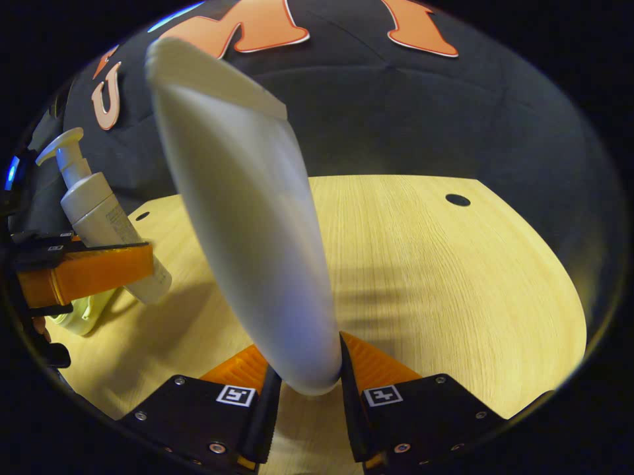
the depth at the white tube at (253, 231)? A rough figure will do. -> 6 cm
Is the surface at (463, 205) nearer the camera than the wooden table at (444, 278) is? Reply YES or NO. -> NO
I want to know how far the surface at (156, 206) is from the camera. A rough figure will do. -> 55 cm
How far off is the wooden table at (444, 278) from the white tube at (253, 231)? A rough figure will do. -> 24 cm
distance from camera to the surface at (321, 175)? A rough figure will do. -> 54 cm
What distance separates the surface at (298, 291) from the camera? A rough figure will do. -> 7 cm
